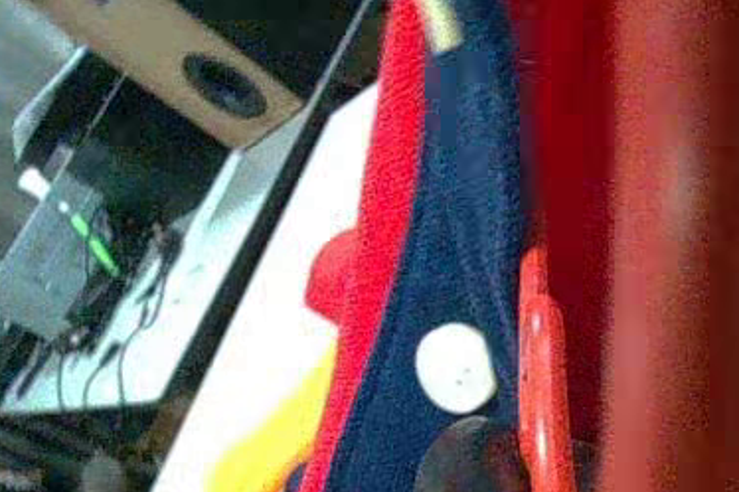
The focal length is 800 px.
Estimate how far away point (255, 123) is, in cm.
102.6
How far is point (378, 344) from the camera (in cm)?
11.3
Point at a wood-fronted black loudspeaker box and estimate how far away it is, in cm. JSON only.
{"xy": [159, 12], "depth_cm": 92.5}
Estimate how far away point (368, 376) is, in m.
0.114
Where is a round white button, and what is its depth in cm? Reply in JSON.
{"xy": [459, 368], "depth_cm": 11.1}
